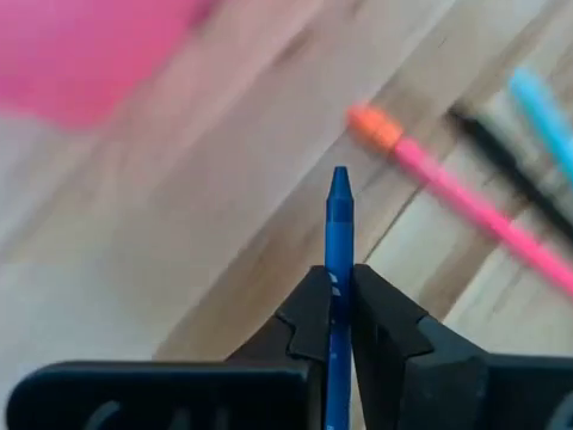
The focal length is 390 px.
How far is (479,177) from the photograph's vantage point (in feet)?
0.574

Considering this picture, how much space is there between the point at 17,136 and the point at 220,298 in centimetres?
10.1

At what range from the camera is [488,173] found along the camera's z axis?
17.5 cm

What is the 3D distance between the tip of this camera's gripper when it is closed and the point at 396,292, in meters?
0.024

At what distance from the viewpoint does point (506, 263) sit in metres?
0.173

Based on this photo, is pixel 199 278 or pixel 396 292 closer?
pixel 396 292

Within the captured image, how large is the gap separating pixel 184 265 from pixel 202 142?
0.168ft

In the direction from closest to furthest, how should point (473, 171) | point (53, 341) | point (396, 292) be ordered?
point (396, 292), point (53, 341), point (473, 171)

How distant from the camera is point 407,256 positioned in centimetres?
16.9

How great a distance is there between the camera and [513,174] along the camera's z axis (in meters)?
0.175

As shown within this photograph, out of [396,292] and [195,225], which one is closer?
[396,292]

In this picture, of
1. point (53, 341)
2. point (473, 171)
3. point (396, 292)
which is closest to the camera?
point (396, 292)

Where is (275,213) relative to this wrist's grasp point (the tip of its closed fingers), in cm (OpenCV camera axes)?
(-2.1, -2.1, 5.6)

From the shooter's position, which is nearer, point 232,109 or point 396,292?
point 396,292

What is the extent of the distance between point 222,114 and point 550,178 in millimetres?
157

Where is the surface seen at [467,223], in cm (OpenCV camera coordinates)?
(8.3, 0.4, 17.2)

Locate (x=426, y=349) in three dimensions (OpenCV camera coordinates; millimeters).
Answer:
(23, 22, 61)

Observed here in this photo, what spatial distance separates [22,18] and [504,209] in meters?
0.221

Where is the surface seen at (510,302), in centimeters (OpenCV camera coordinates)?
(10.3, 4.1, 17.2)

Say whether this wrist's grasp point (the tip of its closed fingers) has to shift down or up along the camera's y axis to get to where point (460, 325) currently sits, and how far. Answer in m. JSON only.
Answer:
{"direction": "down", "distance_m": 0.029}

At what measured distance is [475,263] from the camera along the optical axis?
17.1 centimetres

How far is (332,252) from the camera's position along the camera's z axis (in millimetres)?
101

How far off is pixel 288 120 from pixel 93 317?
0.367ft

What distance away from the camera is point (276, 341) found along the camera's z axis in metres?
0.064

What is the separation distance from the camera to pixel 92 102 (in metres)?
0.160

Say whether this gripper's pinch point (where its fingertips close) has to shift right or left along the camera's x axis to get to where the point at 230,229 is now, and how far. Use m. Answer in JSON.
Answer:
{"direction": "left", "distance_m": 0.039}

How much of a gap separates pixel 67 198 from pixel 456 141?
16.8 centimetres
